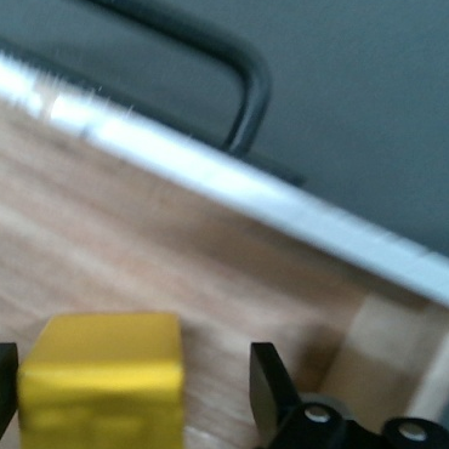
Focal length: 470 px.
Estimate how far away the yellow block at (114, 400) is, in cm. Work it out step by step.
True span ≈ 4.8 cm
Endpoints: (17, 400), (183, 400)
Apparent span = 183 - 17 = 166 px
Distance = focal length × true span / apparent span = 470 × 4.8 / 166 = 13.6 cm
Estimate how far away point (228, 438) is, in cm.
19.1
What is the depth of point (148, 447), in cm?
13.5
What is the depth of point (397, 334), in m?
0.16
